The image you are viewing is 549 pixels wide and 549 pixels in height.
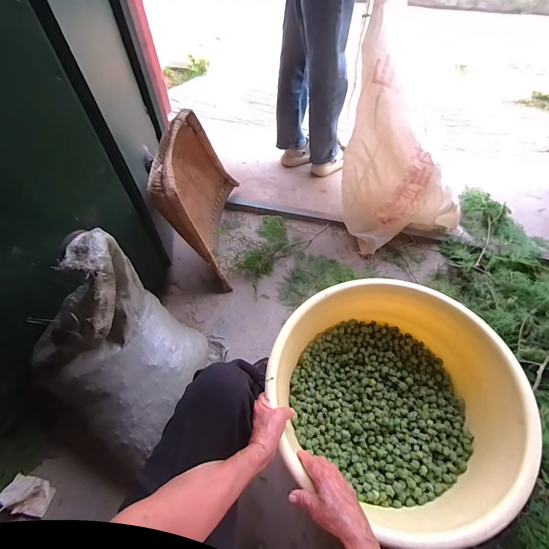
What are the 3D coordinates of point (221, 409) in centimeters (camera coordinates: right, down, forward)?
(-8.2, 20.8, 44.2)

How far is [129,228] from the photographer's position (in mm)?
840

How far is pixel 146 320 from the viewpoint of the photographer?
802 mm

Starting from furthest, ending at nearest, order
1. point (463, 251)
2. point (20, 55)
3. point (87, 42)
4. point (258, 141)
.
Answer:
1. point (258, 141)
2. point (463, 251)
3. point (87, 42)
4. point (20, 55)

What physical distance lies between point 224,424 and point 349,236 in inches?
35.90

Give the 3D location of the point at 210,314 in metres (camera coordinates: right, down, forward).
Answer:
(-0.224, 0.141, 1.013)

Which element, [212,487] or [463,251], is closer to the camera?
[212,487]

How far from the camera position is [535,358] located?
2.671ft

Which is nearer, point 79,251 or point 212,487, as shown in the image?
point 212,487

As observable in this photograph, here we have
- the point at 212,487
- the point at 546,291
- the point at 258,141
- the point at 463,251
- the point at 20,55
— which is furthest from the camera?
the point at 258,141

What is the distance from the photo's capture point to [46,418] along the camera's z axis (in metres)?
0.782

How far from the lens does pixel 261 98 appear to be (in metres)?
2.050

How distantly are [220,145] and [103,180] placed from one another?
2.921 ft

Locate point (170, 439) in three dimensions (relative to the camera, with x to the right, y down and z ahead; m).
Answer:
(-0.152, 0.239, 0.416)

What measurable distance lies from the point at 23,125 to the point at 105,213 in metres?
0.266

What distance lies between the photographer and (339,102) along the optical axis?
1154 mm

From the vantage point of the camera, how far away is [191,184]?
1.088m

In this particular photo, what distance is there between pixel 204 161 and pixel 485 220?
1123mm

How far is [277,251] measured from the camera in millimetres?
1095

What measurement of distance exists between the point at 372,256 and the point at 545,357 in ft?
1.889

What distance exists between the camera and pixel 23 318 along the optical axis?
2.227 feet

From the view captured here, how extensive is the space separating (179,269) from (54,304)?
0.436 metres

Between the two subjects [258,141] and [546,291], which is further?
[258,141]
